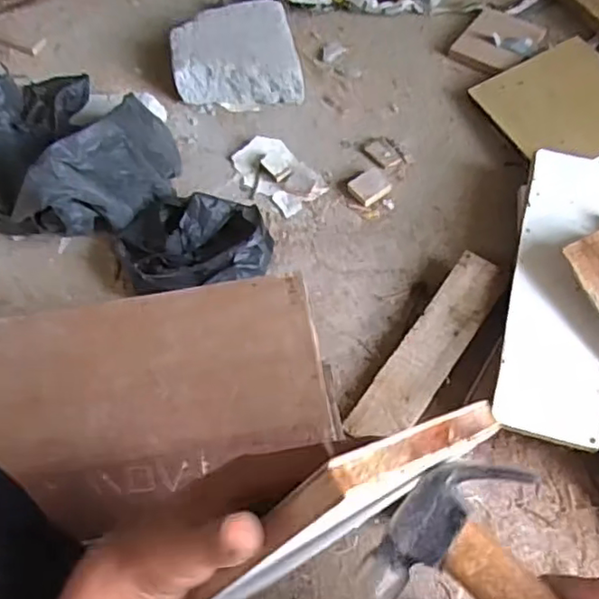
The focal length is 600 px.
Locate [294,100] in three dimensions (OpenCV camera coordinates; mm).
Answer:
(-9, -323, 992)

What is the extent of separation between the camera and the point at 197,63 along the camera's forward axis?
0.973 meters

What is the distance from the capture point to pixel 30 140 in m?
0.821

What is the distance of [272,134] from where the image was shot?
965 millimetres

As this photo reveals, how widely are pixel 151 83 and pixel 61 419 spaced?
697 mm

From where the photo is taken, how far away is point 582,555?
26.01 inches

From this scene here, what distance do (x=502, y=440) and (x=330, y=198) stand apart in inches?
16.64

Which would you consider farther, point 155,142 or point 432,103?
point 432,103

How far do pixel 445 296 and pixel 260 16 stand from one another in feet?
1.898

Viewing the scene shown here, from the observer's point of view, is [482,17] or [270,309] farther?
[482,17]

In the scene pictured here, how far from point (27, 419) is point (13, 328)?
100 millimetres

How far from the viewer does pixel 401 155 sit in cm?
93.0

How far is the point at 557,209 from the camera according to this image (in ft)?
2.624

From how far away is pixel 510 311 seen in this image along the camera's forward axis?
2.418ft

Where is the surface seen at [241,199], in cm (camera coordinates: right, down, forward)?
(-8.7, -15.1, 91.3)

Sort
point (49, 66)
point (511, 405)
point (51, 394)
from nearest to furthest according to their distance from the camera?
point (51, 394) < point (511, 405) < point (49, 66)

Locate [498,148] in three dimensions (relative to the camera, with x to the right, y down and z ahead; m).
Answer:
(0.298, -0.226, 0.907)

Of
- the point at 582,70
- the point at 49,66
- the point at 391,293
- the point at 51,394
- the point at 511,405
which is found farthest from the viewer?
the point at 49,66

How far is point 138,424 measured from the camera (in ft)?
1.756

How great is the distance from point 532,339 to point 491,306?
7.1cm

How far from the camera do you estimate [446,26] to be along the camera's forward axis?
104.9 centimetres

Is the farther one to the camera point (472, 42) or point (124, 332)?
point (472, 42)

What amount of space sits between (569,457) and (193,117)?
2.459ft
